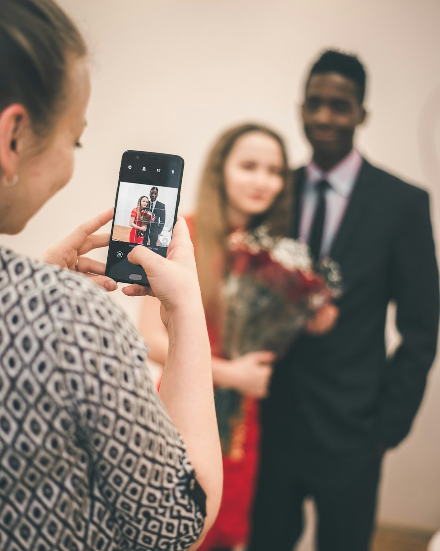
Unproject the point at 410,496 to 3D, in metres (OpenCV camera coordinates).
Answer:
(0.89, 1.03, 2.12)

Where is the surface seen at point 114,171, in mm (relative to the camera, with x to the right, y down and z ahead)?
(-496, -488, 2145)

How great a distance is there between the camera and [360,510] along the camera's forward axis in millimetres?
1436

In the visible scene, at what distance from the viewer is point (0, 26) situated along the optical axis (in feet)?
1.26

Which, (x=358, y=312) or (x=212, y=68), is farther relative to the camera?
(x=212, y=68)

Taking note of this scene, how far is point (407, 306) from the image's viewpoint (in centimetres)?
143

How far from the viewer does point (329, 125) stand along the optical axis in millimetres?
1485

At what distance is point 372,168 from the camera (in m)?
1.51

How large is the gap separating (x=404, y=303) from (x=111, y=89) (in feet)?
5.20

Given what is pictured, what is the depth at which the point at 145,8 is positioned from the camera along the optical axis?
6.67 feet

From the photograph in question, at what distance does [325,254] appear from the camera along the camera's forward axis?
1.49 m

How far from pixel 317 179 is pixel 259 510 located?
114 cm

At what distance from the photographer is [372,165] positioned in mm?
1512

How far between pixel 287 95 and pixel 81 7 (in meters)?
1.00

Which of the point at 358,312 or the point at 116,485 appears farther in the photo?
the point at 358,312

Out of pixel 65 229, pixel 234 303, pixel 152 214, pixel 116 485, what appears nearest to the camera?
pixel 116 485

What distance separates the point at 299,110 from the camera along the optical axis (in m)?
1.58

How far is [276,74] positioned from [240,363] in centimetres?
135

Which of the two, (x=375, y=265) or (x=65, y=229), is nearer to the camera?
(x=375, y=265)

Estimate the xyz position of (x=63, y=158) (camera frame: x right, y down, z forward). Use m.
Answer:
(-0.16, -0.12, 0.46)

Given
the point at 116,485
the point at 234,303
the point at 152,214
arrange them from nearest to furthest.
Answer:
the point at 116,485
the point at 152,214
the point at 234,303

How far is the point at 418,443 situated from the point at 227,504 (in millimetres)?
1057

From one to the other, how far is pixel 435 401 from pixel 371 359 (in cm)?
86
